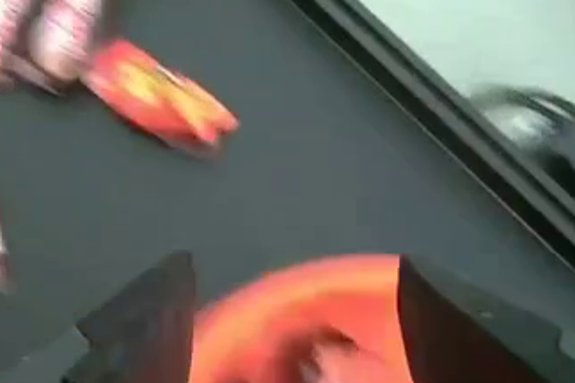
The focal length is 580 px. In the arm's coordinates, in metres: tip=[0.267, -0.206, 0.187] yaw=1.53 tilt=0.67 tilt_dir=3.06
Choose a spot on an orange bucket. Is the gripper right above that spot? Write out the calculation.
Orange bucket: pixel (295, 328)
Spot straight below the gripper: (272, 312)
Error right in the picture ~ 0.017 m
Error up in the picture ~ 0.000 m
Picture right, in the arm's axes = (cos(yaw), sin(yaw)) = (cos(1.53), sin(1.53)) = (0.041, 0.999)
Picture up, in the arm's axes = (-sin(yaw), cos(yaw)) = (-0.999, 0.041)
Move = error right * picture right + error up * picture up = 0.017 * (0.041, 0.999) + 0.000 * (-0.999, 0.041) = (0.001, 0.017) m
New position = tip + move = (0.267, -0.206) + (0.001, 0.017) = (0.268, -0.189) m
Distance to move = sqrt(0.001**2 + 0.017**2) = 0.017 m
Lined up (within 0.02 m)? 0.017 < 0.02, so yes
